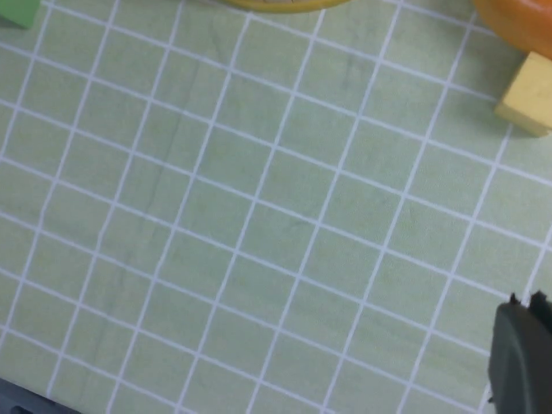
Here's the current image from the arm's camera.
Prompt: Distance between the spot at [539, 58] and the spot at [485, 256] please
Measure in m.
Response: 0.130 meters

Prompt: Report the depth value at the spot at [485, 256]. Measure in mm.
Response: 345 millimeters

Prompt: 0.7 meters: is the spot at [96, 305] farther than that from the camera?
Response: nope

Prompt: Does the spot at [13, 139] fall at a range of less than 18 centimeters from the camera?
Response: nope

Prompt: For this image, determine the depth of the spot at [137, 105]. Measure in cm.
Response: 39.8 centimeters

